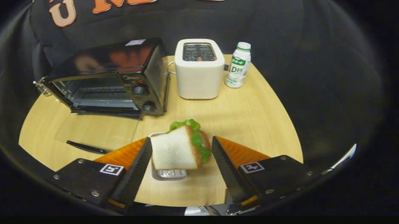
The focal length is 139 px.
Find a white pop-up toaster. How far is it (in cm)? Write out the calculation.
Location: (199, 73)
Opposite edges: (176, 68), (223, 68)
Span in the image = 223 - 176 = 47 px
True span ≈ 10.9 cm
Distance from the camera = focal length * true span / span in the image = 139 * 10.9 / 47 = 32.2 cm
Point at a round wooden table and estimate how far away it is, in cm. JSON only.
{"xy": [258, 116], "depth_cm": 33.6}
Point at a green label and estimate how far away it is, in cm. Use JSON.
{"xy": [239, 61], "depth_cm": 34.6}
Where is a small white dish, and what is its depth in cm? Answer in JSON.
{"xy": [169, 174], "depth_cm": 24.1}
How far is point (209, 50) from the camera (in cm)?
35.3
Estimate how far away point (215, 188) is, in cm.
21.4
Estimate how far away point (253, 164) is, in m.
0.074
